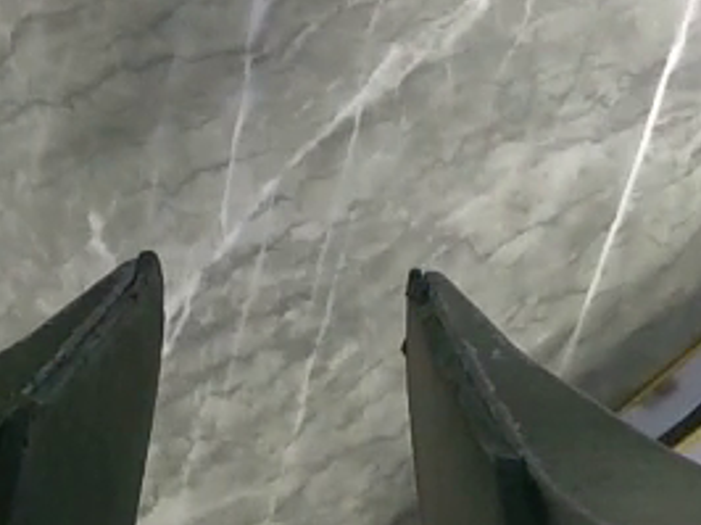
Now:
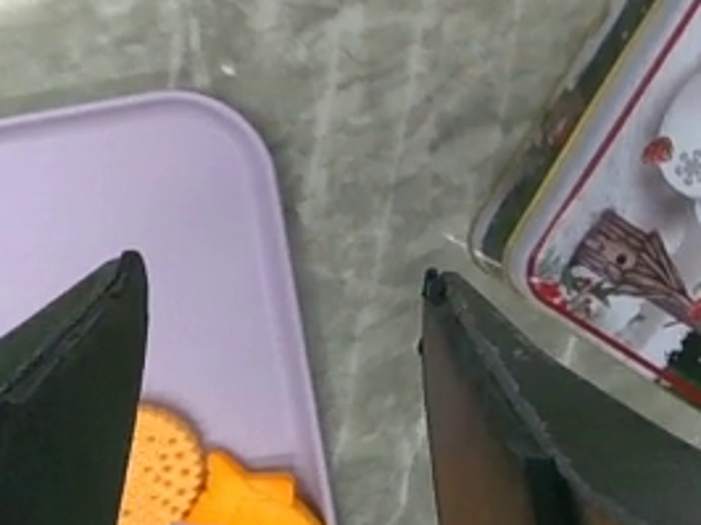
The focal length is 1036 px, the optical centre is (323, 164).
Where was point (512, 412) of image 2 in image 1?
on the gripper
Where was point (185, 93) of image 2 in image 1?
out of view
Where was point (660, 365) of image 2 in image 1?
out of view
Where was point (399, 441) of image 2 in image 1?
out of view
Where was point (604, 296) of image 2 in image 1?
out of view
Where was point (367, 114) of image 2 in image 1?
out of view
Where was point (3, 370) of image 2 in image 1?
on the gripper
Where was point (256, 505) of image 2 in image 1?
out of view
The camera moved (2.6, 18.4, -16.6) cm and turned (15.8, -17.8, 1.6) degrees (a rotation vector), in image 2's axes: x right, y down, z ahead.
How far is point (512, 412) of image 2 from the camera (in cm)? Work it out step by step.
In image 1: it moves with the camera, so can't triangulate
Depth ≈ 9.1 cm
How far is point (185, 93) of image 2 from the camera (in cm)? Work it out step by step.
In image 1: out of view, so can't triangulate
Depth ≈ 33.9 cm
